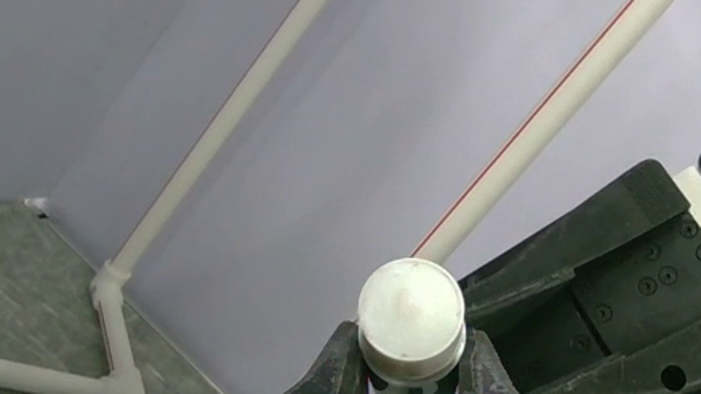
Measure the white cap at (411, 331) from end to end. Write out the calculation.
Real size ≈ 2.1 cm
Opposite edges: (411, 258), (411, 383)
Size in pixels = 383 − 258 = 125 px
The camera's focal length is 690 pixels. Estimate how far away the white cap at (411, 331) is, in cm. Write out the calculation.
Distance from the camera = focal length × real size / size in pixels = 690 × 2.1 / 125 = 11.6 cm
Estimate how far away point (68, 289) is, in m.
0.826
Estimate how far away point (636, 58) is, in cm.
81.8
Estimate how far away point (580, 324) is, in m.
0.240
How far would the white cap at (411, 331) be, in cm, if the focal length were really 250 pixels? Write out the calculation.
Distance from the camera = focal length × real size / size in pixels = 250 × 2.1 / 125 = 4.2 cm
